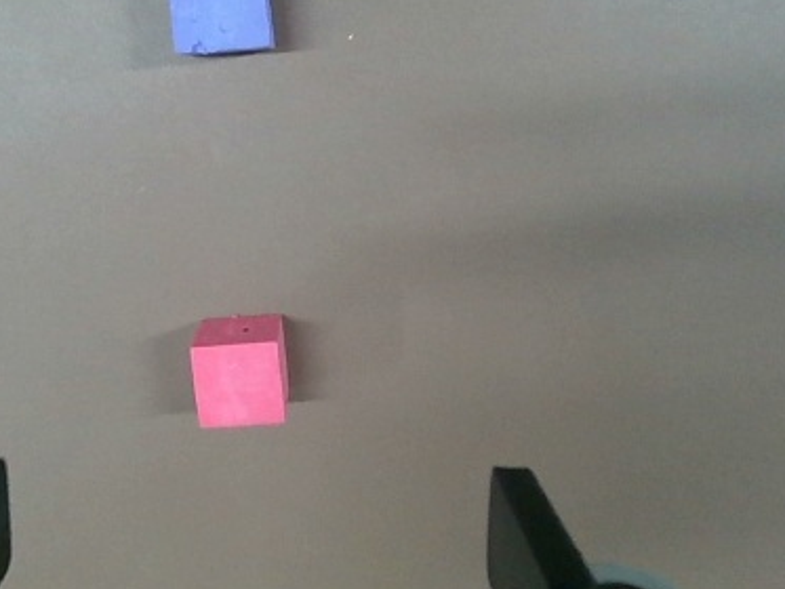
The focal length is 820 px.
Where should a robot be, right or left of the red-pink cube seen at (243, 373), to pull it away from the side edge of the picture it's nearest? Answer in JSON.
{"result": "right"}

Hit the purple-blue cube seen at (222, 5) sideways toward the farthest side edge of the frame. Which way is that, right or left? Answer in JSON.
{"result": "right"}

